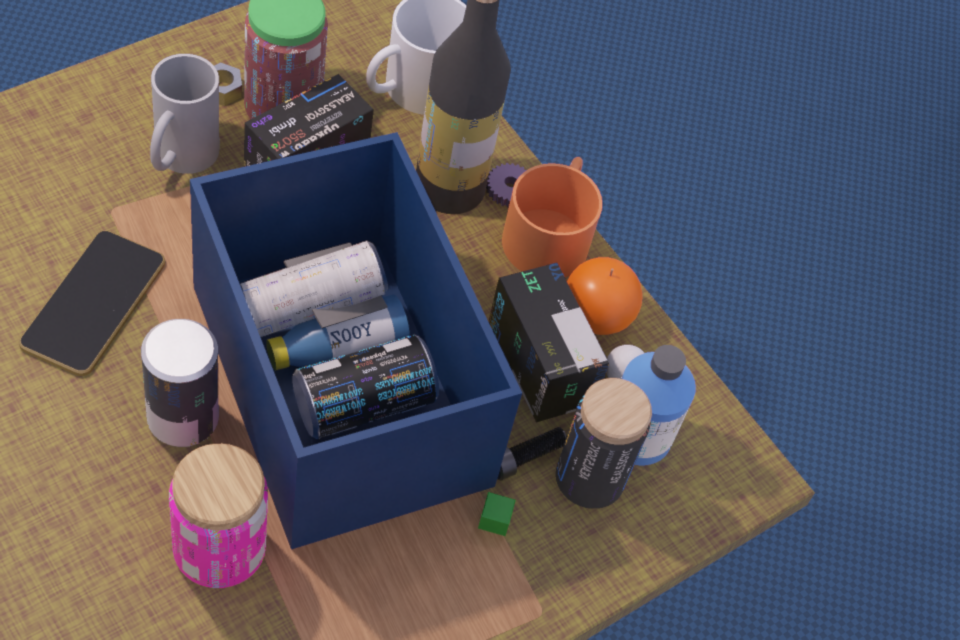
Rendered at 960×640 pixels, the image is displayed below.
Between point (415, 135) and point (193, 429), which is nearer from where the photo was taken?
point (193, 429)

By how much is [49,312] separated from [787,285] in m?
1.537

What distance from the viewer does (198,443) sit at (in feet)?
4.816

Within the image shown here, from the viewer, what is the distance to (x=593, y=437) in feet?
4.568

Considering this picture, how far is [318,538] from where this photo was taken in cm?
142.8

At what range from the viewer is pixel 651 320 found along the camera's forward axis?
1619 mm

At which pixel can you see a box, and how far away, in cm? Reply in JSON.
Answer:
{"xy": [308, 123], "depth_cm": 161.3}

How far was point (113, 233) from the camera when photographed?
62.27 inches

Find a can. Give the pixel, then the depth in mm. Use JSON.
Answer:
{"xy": [181, 382], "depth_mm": 1371}

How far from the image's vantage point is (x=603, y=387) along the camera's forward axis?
4.602ft

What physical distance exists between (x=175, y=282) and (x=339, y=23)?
39.8cm

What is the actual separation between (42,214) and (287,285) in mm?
299

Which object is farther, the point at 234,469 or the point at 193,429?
the point at 193,429

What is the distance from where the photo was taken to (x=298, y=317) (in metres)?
1.477

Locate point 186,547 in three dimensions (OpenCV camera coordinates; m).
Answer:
(-0.248, 0.192, 1.341)

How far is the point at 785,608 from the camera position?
2.391 metres

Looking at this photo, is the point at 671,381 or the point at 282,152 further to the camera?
the point at 282,152

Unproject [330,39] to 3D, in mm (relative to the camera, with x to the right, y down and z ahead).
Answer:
(-167, -314, 1777)

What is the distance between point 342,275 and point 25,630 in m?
0.419
